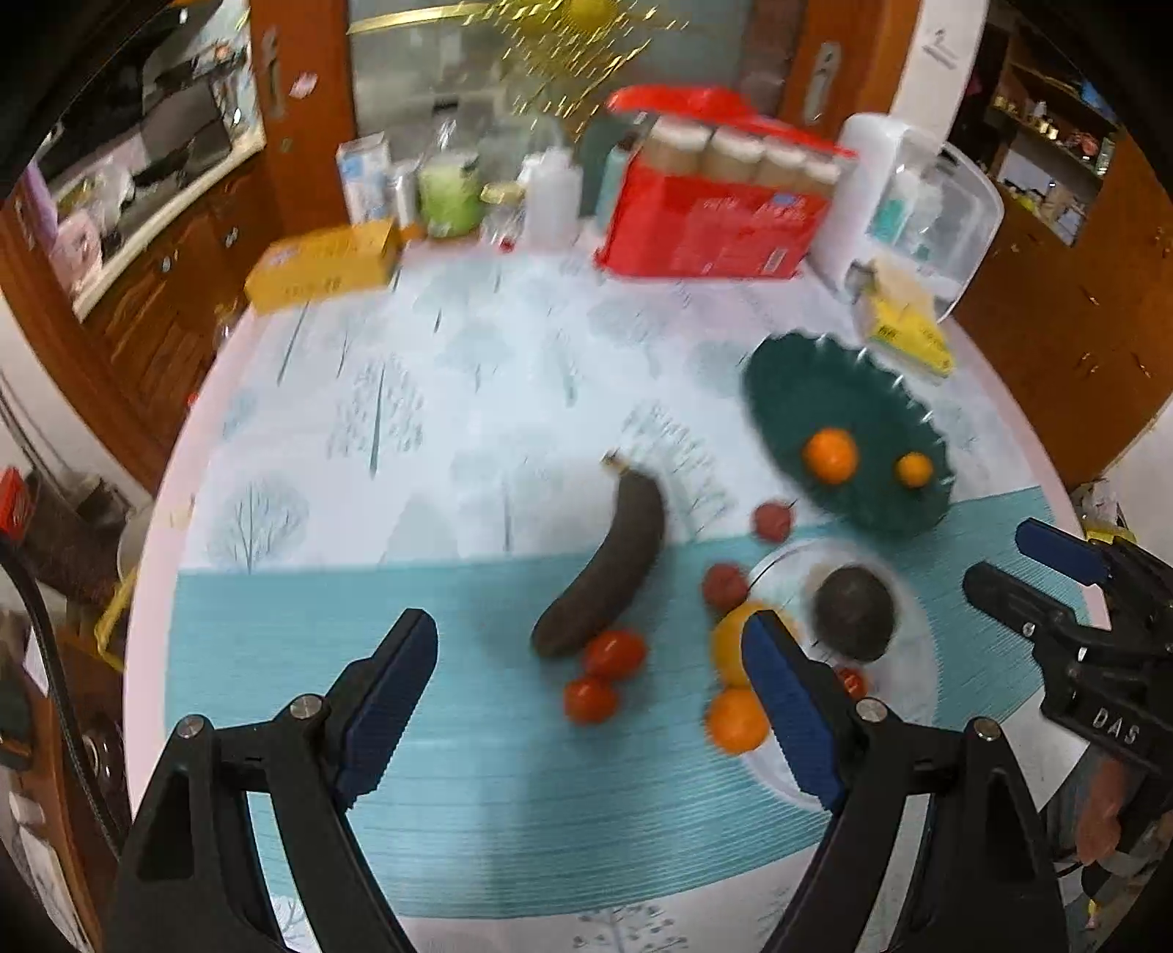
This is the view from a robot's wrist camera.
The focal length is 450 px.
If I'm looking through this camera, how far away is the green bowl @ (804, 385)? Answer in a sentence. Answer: Along the camera's viewing axis, the green bowl @ (804, 385) is 39.5 cm out.
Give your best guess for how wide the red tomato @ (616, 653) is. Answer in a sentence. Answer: The red tomato @ (616, 653) measures 3.5 cm across.
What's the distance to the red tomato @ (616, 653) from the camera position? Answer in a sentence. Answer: The distance from the camera to the red tomato @ (616, 653) is 23.1 cm.
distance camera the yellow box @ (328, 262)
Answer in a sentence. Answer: The scene depth at the yellow box @ (328, 262) is 38.7 cm.
